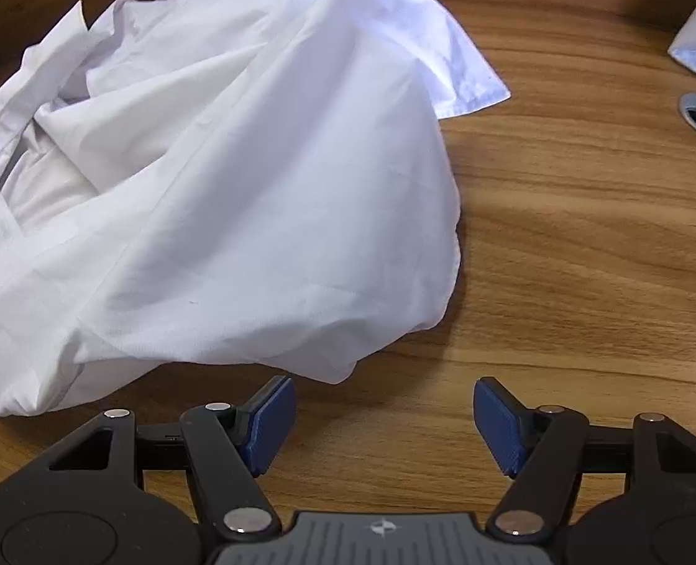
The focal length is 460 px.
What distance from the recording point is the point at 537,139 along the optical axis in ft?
1.09

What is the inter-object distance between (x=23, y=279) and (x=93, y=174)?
14.1cm

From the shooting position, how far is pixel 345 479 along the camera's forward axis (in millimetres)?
250

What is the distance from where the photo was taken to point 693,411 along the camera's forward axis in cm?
22.8

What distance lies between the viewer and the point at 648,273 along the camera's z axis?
0.27 metres

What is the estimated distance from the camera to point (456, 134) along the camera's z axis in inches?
13.59

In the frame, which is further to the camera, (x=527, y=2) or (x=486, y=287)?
(x=527, y=2)

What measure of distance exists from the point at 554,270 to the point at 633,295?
0.06 meters

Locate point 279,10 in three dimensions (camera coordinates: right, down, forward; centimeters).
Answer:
(-6.2, -23.4, 34.9)

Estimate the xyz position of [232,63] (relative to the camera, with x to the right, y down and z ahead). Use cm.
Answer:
(-8.9, -16.3, 31.4)

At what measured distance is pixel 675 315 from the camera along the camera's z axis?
0.26m

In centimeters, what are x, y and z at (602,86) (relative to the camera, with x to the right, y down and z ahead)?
(23.0, -18.1, 35.1)

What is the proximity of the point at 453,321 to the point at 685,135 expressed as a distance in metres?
0.28

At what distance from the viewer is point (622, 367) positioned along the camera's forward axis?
25.0cm

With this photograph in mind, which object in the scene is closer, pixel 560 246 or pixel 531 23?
pixel 560 246

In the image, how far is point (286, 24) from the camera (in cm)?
34.6

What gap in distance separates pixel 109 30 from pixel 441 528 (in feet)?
1.92

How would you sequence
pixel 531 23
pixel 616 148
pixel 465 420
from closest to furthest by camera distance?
1. pixel 465 420
2. pixel 616 148
3. pixel 531 23

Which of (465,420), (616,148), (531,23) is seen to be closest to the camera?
(465,420)

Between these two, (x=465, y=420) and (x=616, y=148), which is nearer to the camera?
(x=465, y=420)

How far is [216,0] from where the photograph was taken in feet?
1.26

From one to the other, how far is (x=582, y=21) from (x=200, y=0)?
40.5 cm

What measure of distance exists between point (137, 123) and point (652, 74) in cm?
48.4
